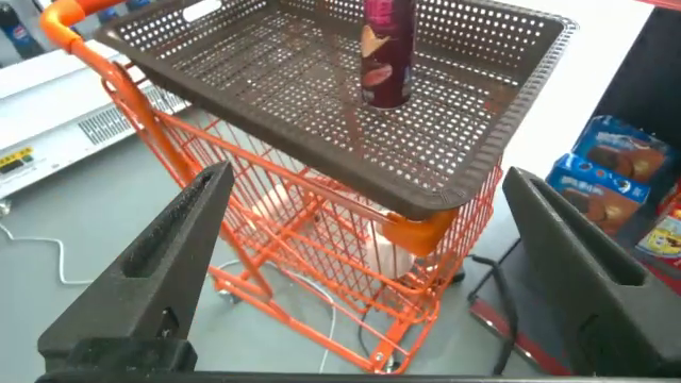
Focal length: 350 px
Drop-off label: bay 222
Of the two, pixel (308, 55) and the brown basket at pixel (467, 181), which one is farther back?
Answer:
Pixel (308, 55)
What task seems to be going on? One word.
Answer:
Shopping
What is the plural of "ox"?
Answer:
Oxen
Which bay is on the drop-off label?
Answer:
Bay 222
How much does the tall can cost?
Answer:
I can't tell the can's price from the photo.
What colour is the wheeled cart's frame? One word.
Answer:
Orange
